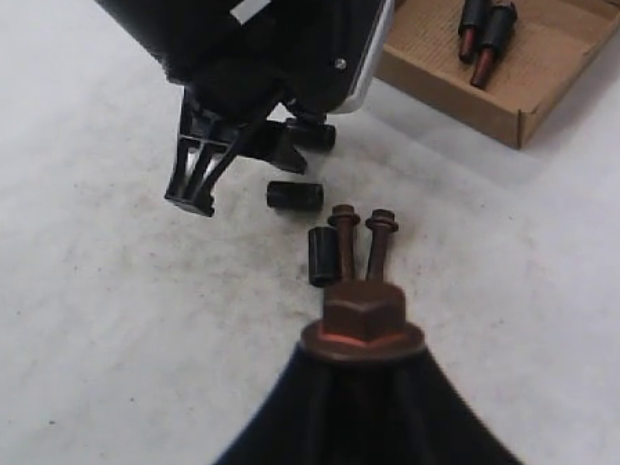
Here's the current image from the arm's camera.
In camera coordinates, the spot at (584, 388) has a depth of 35.5 centimeters.
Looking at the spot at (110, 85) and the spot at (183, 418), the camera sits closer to the spot at (183, 418).
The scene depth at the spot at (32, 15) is 59.6 centimeters.
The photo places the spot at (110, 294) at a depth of 44.5 centimeters.
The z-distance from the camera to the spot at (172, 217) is 46.3 centimeters.
